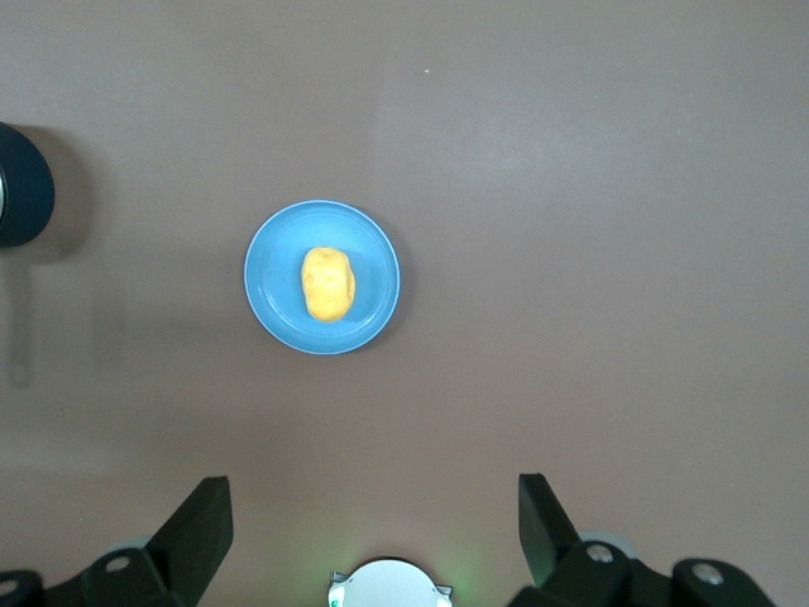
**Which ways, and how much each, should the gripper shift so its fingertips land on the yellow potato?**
8.2 centimeters to the left, 4.4 centimeters up, 43.0 centimeters forward.

